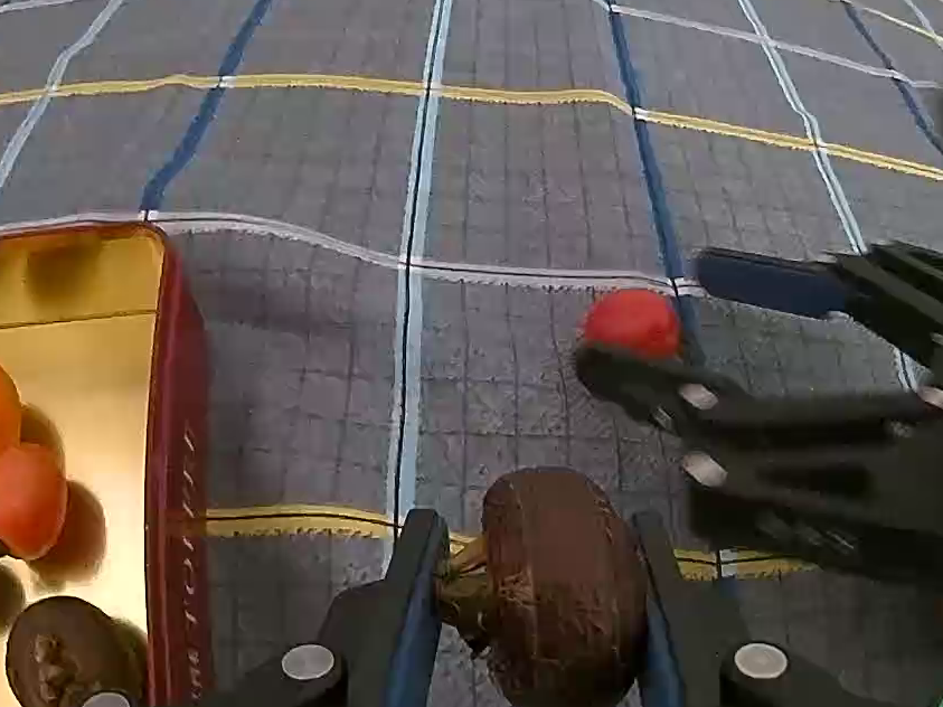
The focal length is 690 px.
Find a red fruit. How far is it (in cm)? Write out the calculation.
Position in the image: (633, 323)
Edges: (588, 309), (682, 332)
Size in pixels = √((682 - 588)² + (332 - 309)²) = 97 px
True size ≈ 3.2 cm
Distance from the camera = focal length · true size / size in pixels = 690 · 3.2 / 97 = 22.8 cm
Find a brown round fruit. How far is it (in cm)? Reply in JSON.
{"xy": [564, 593], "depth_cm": 9.3}
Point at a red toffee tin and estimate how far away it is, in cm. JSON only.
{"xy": [180, 448], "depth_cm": 17.0}
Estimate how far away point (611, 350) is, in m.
0.197
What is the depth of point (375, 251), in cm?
25.1
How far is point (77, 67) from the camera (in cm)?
28.8
